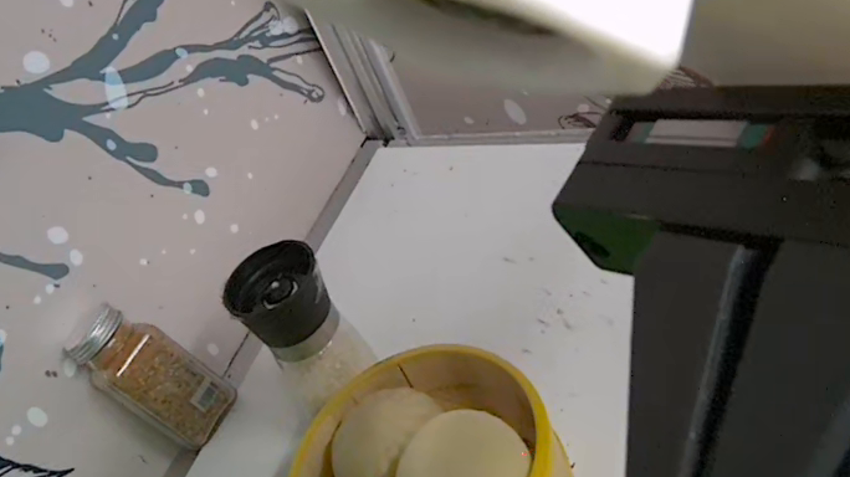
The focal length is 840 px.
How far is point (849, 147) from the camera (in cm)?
12.2
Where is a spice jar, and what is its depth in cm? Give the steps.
Position in the image: (134, 359)
Endpoints: (88, 329), (219, 423)
Apparent size = √((219 − 88)² + (423 − 329)²) = 161 px
Actual size ≈ 11.2 cm
Depth = focal length × actual size ÷ apparent size = 840 × 11.2 ÷ 161 = 58.4 cm
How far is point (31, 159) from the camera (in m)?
0.583
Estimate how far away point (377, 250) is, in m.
0.734
